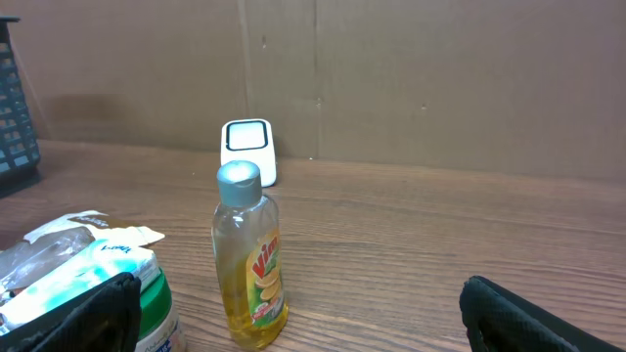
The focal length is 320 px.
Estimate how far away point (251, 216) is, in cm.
23.5
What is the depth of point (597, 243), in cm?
38.9
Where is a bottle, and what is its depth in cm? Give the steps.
Location: (246, 238)
Edge pixels: (215, 258), (280, 251)
Span in pixels = √((280 − 215)² + (258 − 251)²) = 65 px
True span ≈ 5.1 cm
Depth = focal length × true span ÷ span in pixels = 320 × 5.1 ÷ 65 = 25.1 cm
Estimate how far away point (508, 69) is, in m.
0.501
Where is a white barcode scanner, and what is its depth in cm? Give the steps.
Location: (246, 133)
Edge pixels: (221, 153), (274, 153)
Span in pixels = 274 − 221 = 53 px
True span ≈ 8.8 cm
Depth = focal length × true span ÷ span in pixels = 320 × 8.8 ÷ 53 = 53.1 cm
